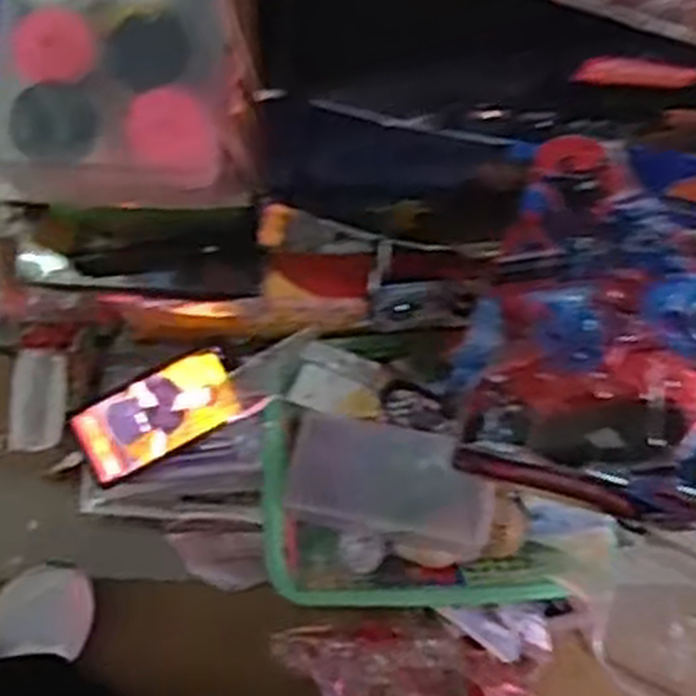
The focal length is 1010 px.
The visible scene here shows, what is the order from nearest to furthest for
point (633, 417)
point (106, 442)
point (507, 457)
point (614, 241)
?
point (614, 241) < point (633, 417) < point (507, 457) < point (106, 442)

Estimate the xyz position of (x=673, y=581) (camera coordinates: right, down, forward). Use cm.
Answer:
(35.1, 24.8, 114.2)

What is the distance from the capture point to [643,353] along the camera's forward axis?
440mm

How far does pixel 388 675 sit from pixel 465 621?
10.6 cm

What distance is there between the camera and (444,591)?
943mm

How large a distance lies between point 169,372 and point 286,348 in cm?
10.8

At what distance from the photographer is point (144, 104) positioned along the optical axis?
1.247 feet

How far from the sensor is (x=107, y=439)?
2.957 ft

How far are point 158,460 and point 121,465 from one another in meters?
0.034

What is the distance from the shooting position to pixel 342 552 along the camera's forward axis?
0.932 m

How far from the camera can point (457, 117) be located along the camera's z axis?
38.1cm

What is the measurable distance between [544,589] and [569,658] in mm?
205

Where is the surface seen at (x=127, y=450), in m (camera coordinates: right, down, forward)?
(-0.196, 0.090, 0.910)

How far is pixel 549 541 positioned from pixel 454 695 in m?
0.206

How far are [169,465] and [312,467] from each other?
5.10 inches

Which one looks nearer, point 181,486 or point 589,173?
point 589,173

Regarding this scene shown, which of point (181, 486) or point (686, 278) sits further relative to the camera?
point (181, 486)

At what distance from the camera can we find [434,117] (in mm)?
379

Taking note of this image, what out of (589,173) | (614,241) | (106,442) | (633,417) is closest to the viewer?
(589,173)

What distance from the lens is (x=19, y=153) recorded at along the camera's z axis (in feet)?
1.234

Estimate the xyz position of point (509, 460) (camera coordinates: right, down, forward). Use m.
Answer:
(0.087, 0.060, 0.560)

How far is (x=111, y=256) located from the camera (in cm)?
65.9

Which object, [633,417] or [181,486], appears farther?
[181,486]
